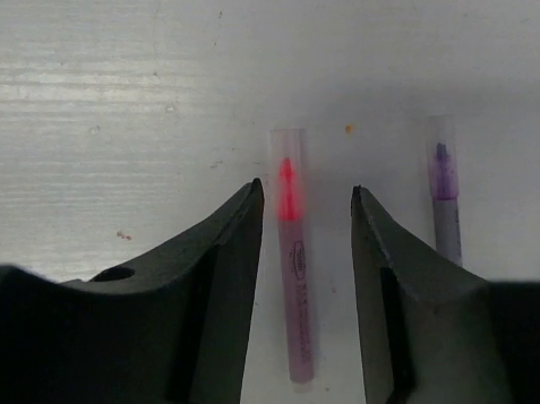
**Give me the depth of the grey pen. No need to be exact.**
Around 21 cm

**How far does the grey pen sit to either side of the jaws? No need to be exact.**
6 cm right

